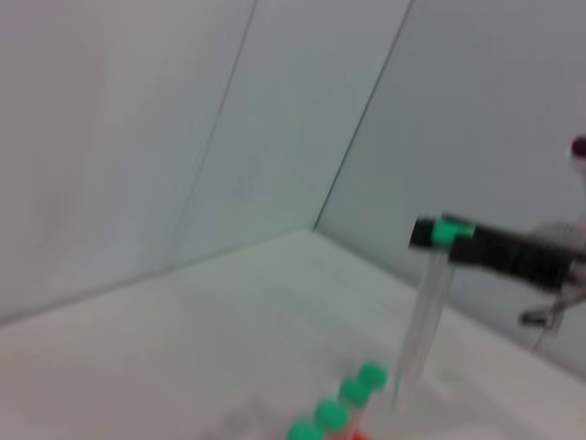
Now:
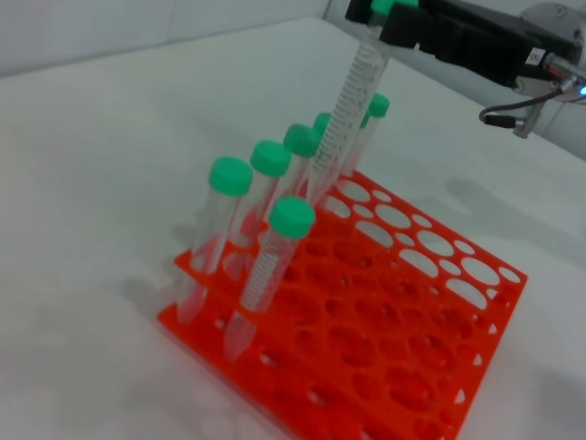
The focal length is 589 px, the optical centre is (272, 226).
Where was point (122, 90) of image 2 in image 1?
[120, 334]
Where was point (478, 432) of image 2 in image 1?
out of view
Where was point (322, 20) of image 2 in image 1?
[312, 231]
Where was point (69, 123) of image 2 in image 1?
[64, 382]
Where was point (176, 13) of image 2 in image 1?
[178, 246]
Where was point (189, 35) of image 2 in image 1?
[189, 262]
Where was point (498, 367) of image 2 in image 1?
out of view
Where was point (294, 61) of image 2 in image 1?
[289, 283]
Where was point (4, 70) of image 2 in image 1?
[6, 322]
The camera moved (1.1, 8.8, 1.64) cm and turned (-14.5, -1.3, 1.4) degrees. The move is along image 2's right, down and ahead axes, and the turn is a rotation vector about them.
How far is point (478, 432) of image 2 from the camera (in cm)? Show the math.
Same point in image 1: out of view, so can't triangulate
Depth by eye ≈ 36.8 cm
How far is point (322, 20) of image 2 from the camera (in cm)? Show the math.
Same point in image 1: (312, 231)
Lens distortion: small
Corrected for the turn = (312, 231) rotated by (14.5, 1.3, -1.4) degrees = (325, 78)
Disparity in y = 78 - 20 = 58 px
Pixels from centre = 78 - 226 = -148 px
Depth = (focal length × move down - pixels from centre × move ahead) / disparity = (589 × 8.8 - (-148) × 1.64) / 58 = (5183.2 - (-242.72)) / 58 = 5425.92 / 58 = 93.6 cm
